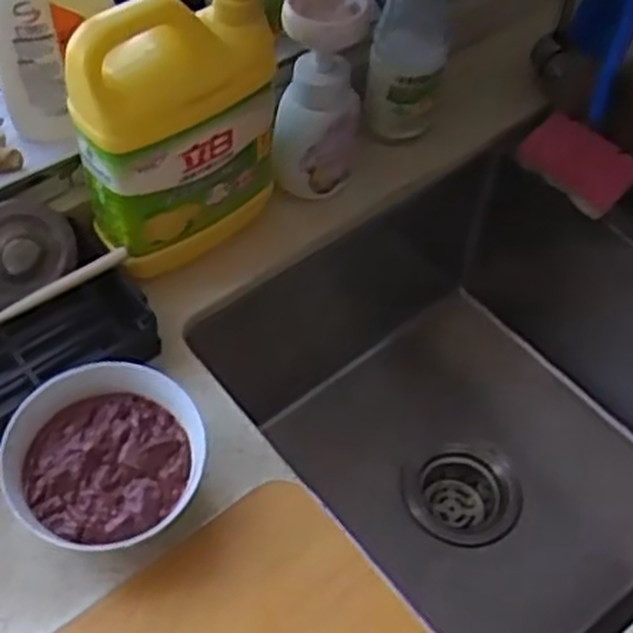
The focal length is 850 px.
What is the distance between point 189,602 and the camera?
51.0 cm

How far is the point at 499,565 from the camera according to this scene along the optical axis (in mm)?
787

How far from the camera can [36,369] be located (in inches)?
23.60

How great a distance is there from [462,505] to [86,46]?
1.898ft

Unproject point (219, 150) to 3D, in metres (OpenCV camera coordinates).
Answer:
(-0.070, -0.118, 0.598)

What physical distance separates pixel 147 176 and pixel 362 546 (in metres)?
0.280

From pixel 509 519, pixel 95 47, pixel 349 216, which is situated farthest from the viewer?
pixel 509 519

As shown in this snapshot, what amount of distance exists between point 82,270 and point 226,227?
122 mm

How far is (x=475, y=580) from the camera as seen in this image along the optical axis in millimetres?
775

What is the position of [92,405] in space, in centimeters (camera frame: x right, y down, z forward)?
(-14.9, 5.8, 55.2)

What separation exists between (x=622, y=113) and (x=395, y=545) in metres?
0.444

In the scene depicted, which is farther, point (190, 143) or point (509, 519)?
point (509, 519)

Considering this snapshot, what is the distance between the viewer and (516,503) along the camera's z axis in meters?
0.801

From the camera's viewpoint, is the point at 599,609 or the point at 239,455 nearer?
the point at 239,455

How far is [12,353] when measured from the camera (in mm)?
611

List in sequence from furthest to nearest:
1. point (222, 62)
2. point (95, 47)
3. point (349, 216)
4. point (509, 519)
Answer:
point (509, 519) > point (349, 216) > point (222, 62) > point (95, 47)

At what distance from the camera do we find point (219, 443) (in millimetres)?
584

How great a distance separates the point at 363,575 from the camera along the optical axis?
536 millimetres

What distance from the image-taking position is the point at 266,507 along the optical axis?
0.552 meters

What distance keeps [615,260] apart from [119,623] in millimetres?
513

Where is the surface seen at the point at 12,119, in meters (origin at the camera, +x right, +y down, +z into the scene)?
(-0.234, -0.151, 0.630)

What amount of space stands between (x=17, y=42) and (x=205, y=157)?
0.153m
